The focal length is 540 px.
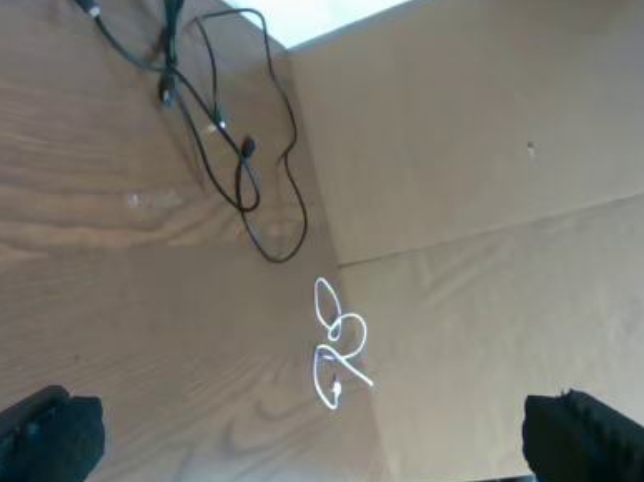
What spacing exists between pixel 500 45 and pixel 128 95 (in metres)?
0.61

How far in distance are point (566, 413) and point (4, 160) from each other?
37.8 cm

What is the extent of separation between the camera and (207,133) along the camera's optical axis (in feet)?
2.09

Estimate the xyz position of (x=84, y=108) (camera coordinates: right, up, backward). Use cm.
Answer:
(-19.8, 11.0, -44.3)

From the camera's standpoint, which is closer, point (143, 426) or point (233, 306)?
point (143, 426)

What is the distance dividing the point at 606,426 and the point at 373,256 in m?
0.87

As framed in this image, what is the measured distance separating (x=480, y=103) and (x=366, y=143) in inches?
7.82

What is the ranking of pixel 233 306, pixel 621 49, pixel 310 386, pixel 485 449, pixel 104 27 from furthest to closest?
pixel 485 449 > pixel 621 49 > pixel 310 386 > pixel 233 306 > pixel 104 27

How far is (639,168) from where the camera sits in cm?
81.4

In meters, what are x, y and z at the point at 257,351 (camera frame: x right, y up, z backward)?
(-0.075, -0.127, -0.625)

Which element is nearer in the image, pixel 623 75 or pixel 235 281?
pixel 235 281

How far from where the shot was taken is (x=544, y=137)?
2.793ft

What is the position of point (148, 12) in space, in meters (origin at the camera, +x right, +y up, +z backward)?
(-0.188, 0.248, -0.576)

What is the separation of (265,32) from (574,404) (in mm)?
903

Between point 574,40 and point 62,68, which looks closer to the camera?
point 62,68

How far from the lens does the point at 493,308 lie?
35.20 inches

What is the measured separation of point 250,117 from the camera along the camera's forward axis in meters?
0.77

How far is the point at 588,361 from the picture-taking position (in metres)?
0.86

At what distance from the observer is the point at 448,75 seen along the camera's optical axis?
0.89 metres

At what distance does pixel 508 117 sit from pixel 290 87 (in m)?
0.38

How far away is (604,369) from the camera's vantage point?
2.788ft

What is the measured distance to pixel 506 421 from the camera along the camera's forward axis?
2.956 feet

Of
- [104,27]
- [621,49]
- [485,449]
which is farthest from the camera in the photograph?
[485,449]
